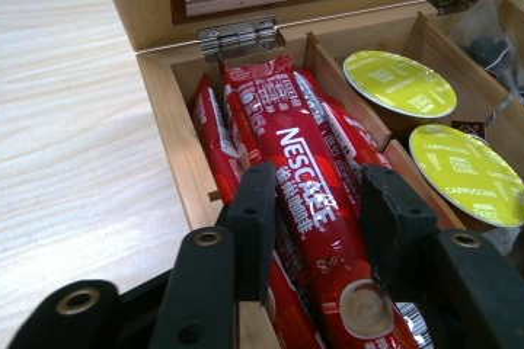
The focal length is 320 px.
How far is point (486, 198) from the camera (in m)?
0.112
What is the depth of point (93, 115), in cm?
20.8
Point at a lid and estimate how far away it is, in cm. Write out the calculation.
Pixel: (465, 170)
Opposite edges: (418, 127), (522, 223)
Size in the image = sqrt((522 - 418)^2 + (223 - 127)^2) = 142 px
Actual size: about 5.1 cm
Distance from the camera = focal length * actual size / size in the image = 320 * 5.1 / 142 = 11.5 cm
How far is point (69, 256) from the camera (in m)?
0.158
